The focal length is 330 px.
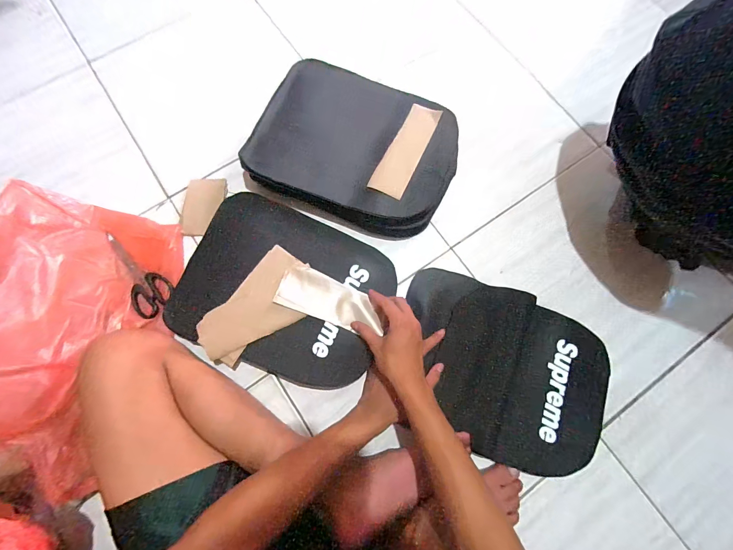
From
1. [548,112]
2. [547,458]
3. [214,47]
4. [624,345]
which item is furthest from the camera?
[214,47]

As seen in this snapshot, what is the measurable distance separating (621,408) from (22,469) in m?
0.906

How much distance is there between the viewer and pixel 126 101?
0.672m

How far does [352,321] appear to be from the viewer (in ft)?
1.818

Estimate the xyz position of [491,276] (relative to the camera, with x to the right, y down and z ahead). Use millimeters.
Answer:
(233, 2, 608)

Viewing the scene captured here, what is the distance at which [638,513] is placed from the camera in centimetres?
51.2

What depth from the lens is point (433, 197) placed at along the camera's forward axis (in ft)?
1.968

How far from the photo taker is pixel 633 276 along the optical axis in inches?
23.12

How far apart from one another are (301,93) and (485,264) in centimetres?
46.0

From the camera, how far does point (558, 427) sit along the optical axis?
52.3 cm

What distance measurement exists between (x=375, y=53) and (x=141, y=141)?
55.2 cm

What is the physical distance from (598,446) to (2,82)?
1365mm

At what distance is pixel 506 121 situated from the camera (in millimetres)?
642

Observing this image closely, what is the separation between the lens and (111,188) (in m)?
0.650

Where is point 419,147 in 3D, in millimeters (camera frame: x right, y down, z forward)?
(94, -228, 580)

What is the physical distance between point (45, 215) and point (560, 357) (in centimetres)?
88.6

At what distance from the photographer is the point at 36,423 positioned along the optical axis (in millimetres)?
447

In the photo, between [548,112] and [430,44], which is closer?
[548,112]

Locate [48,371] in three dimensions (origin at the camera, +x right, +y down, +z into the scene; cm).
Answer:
(-45.0, 13.6, 46.1)

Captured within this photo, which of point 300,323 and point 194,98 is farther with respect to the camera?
point 194,98

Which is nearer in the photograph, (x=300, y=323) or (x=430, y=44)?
(x=300, y=323)

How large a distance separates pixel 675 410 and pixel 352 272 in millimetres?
592

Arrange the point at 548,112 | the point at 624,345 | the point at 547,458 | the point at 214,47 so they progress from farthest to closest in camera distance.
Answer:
1. the point at 214,47
2. the point at 548,112
3. the point at 624,345
4. the point at 547,458
